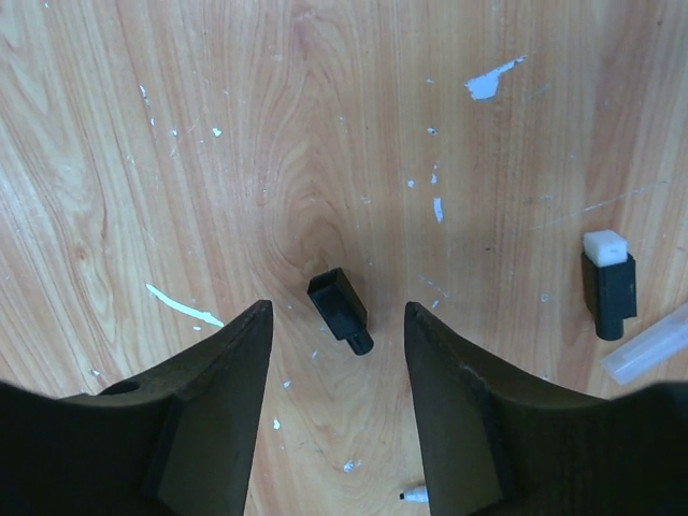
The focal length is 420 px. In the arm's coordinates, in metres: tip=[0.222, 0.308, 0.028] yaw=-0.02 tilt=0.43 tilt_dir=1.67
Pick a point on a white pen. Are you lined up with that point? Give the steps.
White pen: pixel (416, 495)
Where the gripper would land: (323, 307)
Offset right in the image ≈ 0.043 m
Offset up in the image ≈ -0.111 m
Image right, in the arm's axes = (cos(yaw), sin(yaw)) = (cos(-0.02), sin(-0.02)) = (1.000, -0.020)
Image up, in the arm's axes = (-sin(yaw), cos(yaw)) = (0.020, 1.000)
Move = offset right · image right + offset up · image up = 0.043 · (1.000, -0.020) + (-0.111) · (0.020, 1.000) = (0.041, -0.112) m
Target = tip + move = (0.222, 0.308) + (0.041, -0.112) = (0.263, 0.196) m
Length of the move = √(0.041² + (-0.112)²) = 0.119 m
Lined up (within 0.02 m)? 0.119 ≥ 0.02, so no
